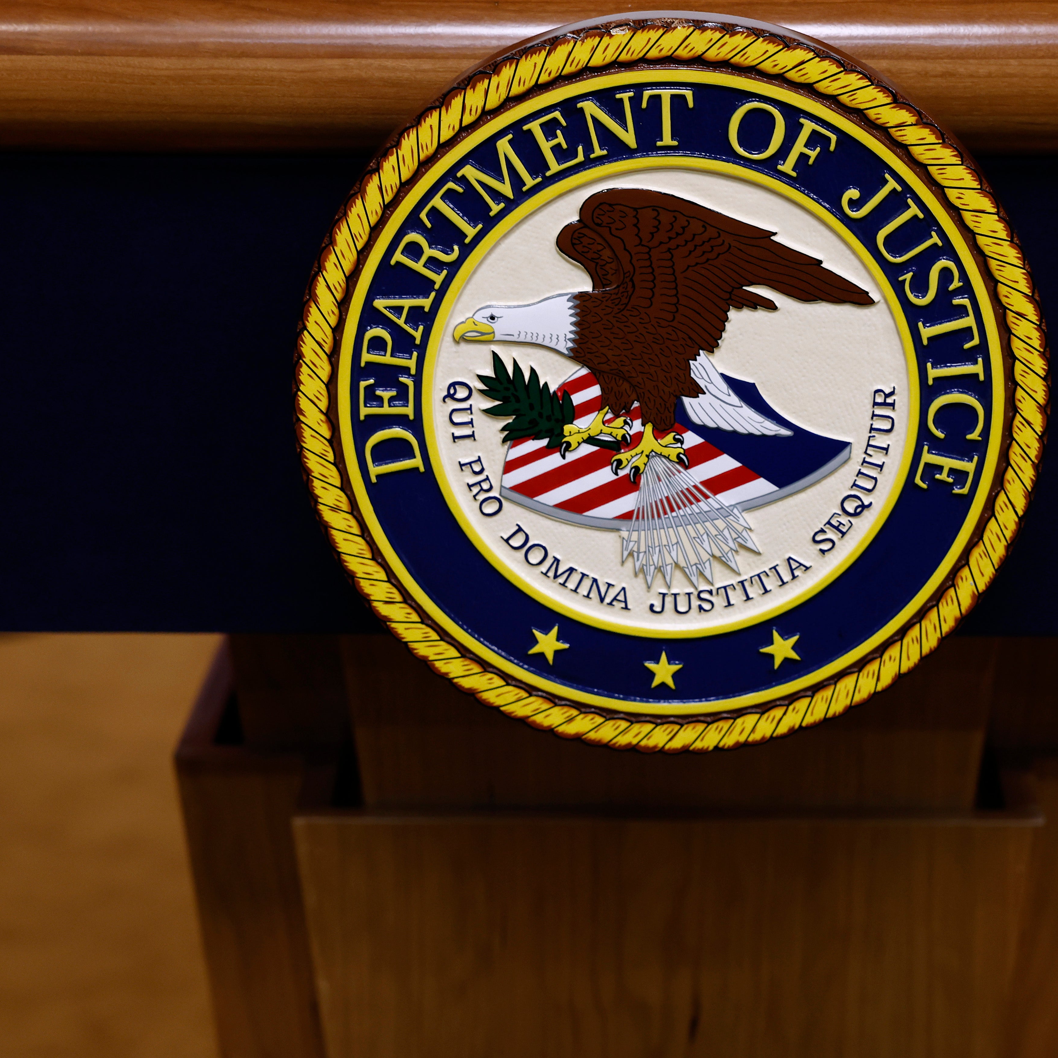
The podium seal is roughly 0.364 metres across.
The real-world width of the gold rope border is close to 0.356 metres.
The depth of the podium seal is 1.046 metres.
